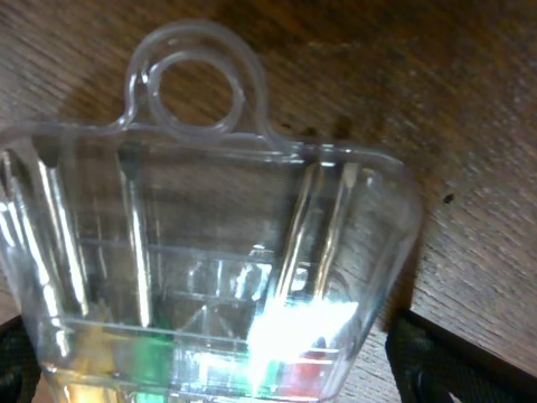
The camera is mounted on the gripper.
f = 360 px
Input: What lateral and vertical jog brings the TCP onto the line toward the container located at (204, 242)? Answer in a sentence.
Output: Slide 0.2 centimeters to the left and 2.8 centimeters up.
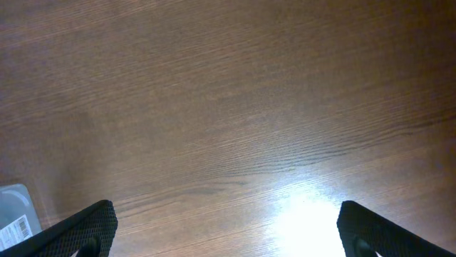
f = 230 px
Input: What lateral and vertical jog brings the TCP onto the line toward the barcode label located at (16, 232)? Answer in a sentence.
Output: Slide 27.2 centimeters to the left and 17.6 centimeters down.
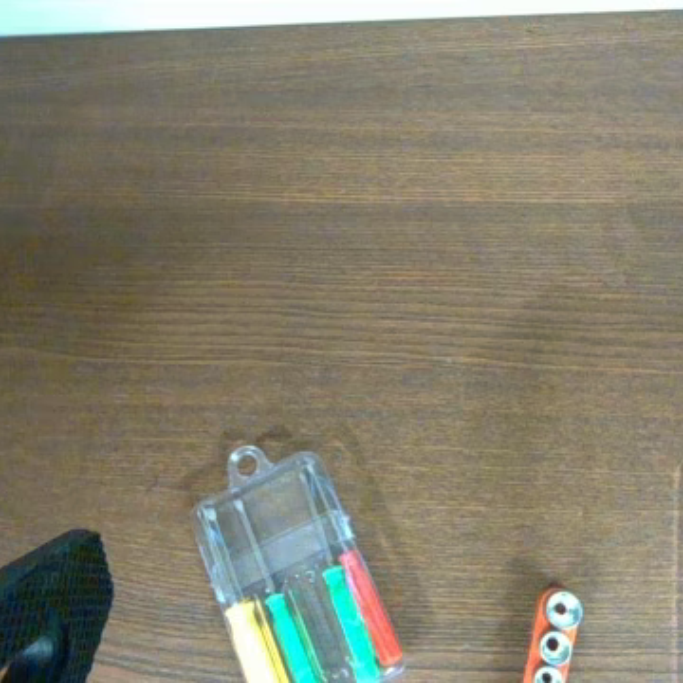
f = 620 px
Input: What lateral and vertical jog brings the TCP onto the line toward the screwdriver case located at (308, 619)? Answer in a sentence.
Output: Slide 4.6 centimeters to the left and 17.9 centimeters down.
